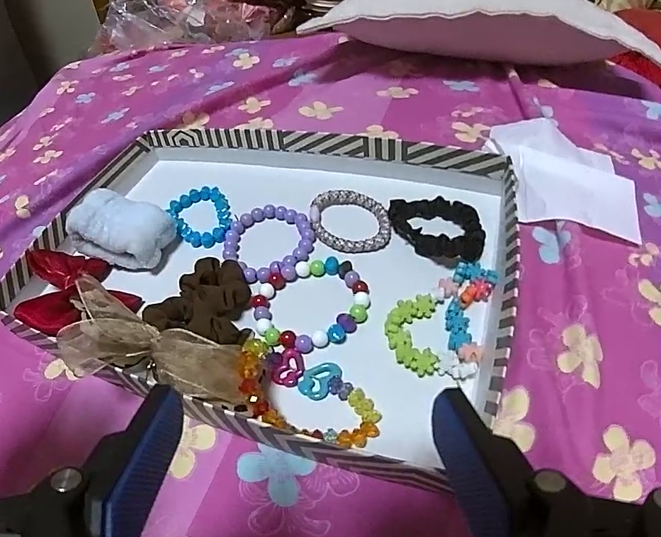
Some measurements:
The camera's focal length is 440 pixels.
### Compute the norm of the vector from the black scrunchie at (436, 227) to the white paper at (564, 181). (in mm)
Approximately 111 mm.

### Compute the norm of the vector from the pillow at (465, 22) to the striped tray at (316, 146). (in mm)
Approximately 242 mm.

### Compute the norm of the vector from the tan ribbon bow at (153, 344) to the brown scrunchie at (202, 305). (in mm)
Approximately 45 mm.

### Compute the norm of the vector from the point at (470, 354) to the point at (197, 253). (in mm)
Approximately 199 mm.

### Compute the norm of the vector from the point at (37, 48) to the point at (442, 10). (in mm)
Approximately 1733 mm.

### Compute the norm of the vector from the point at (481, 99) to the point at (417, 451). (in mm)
Approximately 391 mm.

